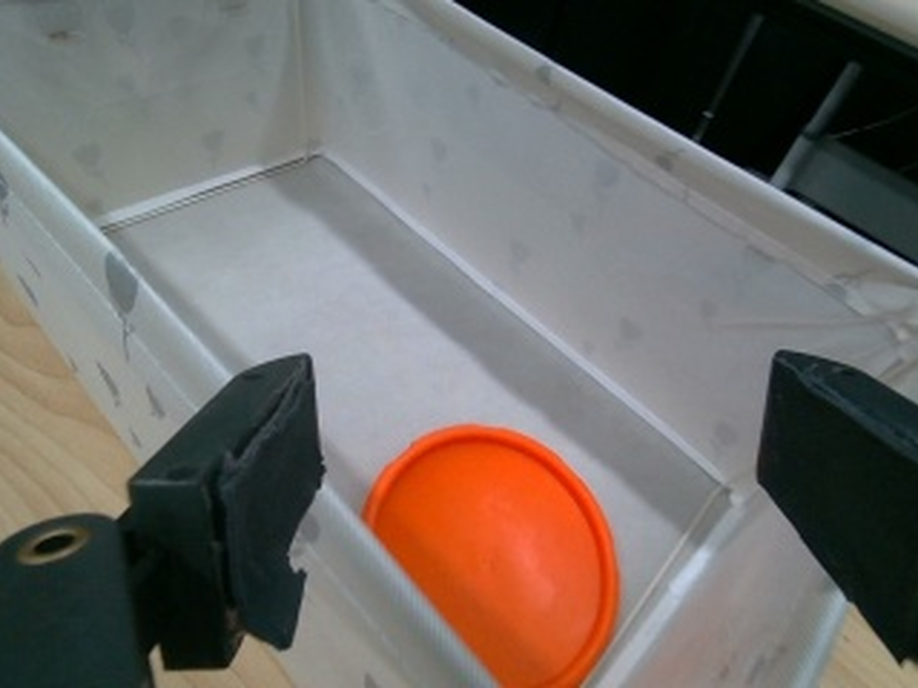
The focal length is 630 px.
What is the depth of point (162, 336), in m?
0.185
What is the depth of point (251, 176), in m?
0.523
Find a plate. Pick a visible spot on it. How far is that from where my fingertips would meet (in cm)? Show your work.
Where the fingertips would meet: pixel (536, 380), depth ≈ 11.2 cm
Plate: pixel (494, 551), depth ≈ 33.5 cm
Ahead = object depth - fingertip depth = 33.5 - 11.2 = 22.3 cm
Right of the fingertips ≈ -0.4 cm
Down from the fingertips ≈ 10.6 cm
Total distance = √(ahead² + right² + down²) = √(22.3² + (-0.4)² + 10.6²) = 24.7 cm
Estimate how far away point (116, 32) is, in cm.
38.5
